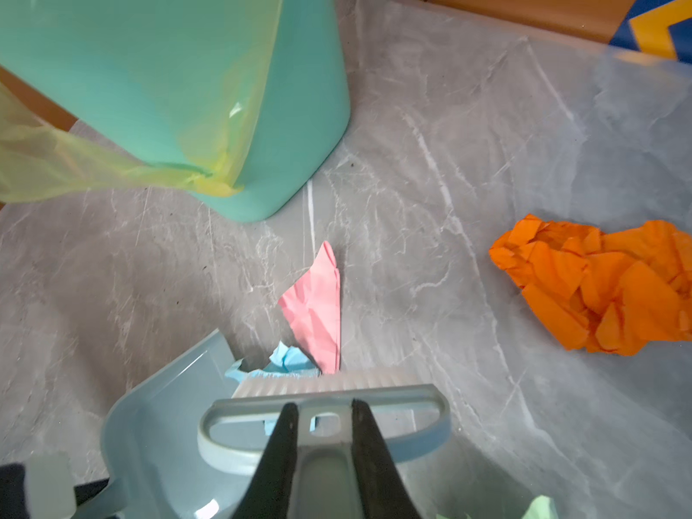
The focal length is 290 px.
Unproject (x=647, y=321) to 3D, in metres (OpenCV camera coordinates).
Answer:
(0.192, 0.037, 0.203)

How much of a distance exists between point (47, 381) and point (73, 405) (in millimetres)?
52

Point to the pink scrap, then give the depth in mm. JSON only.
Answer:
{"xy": [318, 309], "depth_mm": 263}

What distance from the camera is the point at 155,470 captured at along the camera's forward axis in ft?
0.790

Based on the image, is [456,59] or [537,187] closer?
[537,187]

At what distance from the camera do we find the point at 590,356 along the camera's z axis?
0.710ft

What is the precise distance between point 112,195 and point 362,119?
1.097ft

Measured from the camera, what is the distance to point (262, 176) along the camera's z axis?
23.8cm

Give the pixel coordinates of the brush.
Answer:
(325, 386)

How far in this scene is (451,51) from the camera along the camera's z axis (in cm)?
31.3

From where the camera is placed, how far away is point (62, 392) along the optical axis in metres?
0.294

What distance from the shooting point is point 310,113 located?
0.240 meters

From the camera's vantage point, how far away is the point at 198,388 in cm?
26.0

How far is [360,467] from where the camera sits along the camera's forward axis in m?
0.064

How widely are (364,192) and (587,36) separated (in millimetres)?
270

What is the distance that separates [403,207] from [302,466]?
23.3cm

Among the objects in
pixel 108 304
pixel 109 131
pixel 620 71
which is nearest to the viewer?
pixel 109 131

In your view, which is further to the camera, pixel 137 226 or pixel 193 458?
pixel 137 226

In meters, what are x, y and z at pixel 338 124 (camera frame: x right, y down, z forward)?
(-0.008, -0.125, 0.285)
